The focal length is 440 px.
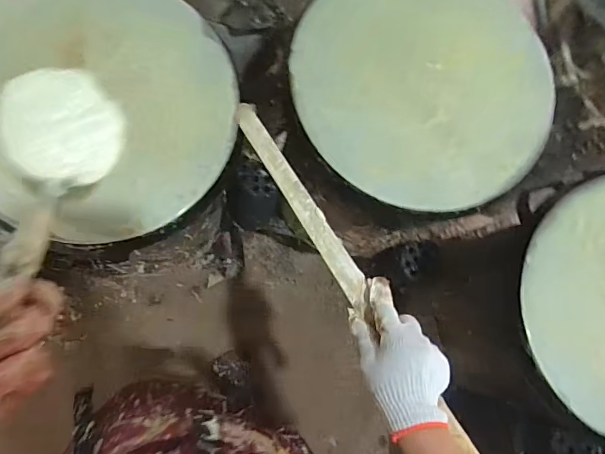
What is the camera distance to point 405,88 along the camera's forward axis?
0.679m

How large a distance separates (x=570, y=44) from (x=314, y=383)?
3.488ft

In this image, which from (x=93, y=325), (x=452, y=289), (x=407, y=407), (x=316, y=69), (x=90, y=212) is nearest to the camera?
(x=407, y=407)

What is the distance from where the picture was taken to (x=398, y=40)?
69.1 centimetres

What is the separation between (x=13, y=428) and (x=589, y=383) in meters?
1.243

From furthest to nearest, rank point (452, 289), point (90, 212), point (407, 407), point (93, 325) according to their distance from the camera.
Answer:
point (93, 325), point (452, 289), point (90, 212), point (407, 407)

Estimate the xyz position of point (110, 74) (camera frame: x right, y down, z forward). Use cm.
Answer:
(-27.3, -21.3, 61.8)

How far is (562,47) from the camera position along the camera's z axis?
934mm

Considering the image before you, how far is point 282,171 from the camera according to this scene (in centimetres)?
60.0

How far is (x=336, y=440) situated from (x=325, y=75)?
1.097m

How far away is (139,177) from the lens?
0.602 meters

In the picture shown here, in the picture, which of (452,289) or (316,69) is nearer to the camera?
(316,69)

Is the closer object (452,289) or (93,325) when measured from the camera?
(452,289)

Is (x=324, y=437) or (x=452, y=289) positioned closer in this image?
(x=452, y=289)

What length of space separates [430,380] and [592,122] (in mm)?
687

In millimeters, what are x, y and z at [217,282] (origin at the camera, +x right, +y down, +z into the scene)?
(-272, 178, 1350)

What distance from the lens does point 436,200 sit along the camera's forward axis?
2.132 feet

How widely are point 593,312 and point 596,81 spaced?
47.4 centimetres

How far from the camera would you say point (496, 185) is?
0.677 meters

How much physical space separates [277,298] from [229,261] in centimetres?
35.5

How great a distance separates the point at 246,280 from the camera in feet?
4.550

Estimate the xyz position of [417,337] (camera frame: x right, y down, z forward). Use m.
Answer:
(0.126, 0.124, 0.485)

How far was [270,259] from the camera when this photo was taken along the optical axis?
140.1 centimetres
